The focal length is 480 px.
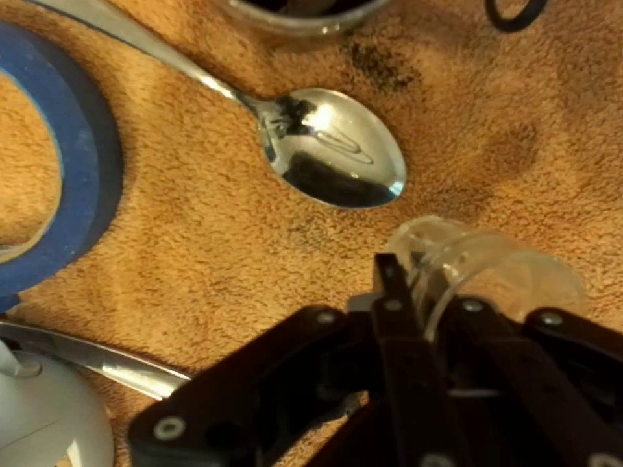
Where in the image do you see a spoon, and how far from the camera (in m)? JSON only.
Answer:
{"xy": [339, 149], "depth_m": 0.194}

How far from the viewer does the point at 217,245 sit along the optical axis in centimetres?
21.4

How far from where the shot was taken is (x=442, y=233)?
0.641 ft

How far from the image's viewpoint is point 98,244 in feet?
0.690

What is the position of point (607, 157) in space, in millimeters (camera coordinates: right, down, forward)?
(135, -35, 216)

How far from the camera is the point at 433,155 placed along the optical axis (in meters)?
0.209

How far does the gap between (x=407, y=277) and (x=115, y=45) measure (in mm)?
148

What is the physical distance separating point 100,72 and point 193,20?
0.043 meters

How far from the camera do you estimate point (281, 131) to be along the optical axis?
191 millimetres

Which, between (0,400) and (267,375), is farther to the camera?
(0,400)

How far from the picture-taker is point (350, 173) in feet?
0.643

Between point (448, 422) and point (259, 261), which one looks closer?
point (448, 422)

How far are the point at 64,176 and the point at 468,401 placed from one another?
15.9 centimetres

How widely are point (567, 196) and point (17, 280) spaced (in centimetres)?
23.7

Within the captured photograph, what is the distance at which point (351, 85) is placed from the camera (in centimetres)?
20.3

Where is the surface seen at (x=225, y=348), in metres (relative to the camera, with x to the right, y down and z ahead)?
(-0.041, 0.055, 0.226)

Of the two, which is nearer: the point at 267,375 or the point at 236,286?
the point at 267,375

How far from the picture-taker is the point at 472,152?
8.35 inches
